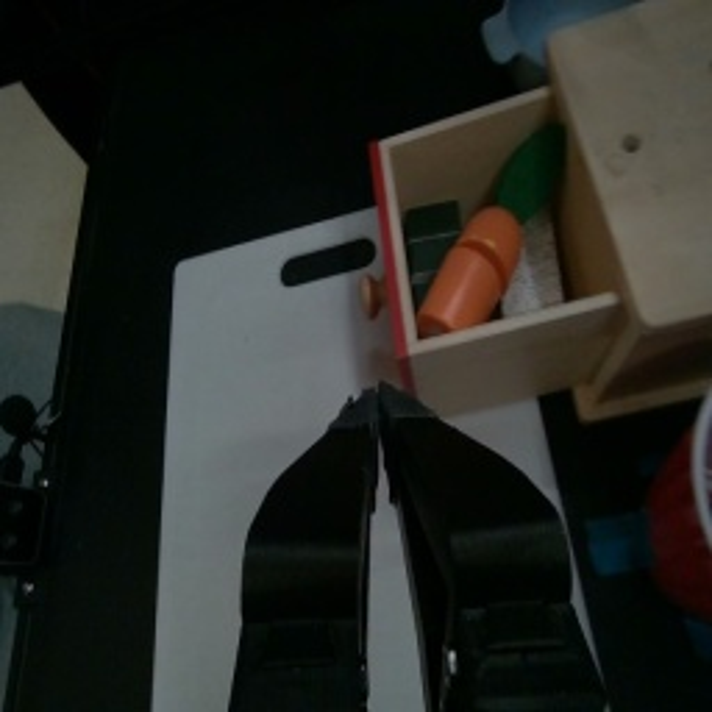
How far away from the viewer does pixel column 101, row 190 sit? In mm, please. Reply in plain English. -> Pixel column 101, row 190 sits about 458 mm away.
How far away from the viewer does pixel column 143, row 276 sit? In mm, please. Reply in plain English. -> Pixel column 143, row 276 sits about 404 mm away.
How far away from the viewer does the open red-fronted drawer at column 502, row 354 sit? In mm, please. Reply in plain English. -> The open red-fronted drawer at column 502, row 354 sits about 242 mm away.
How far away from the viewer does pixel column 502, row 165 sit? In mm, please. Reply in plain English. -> Pixel column 502, row 165 sits about 296 mm away.
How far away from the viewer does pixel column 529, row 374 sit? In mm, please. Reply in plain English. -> Pixel column 529, row 374 sits about 266 mm away.
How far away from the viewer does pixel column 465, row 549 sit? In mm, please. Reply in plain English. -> Pixel column 465, row 549 sits about 72 mm away.
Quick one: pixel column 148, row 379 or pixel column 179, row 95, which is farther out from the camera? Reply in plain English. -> Pixel column 179, row 95 sits farther back.
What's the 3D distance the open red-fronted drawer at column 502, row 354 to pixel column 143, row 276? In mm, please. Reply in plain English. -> The distance is about 328 mm.
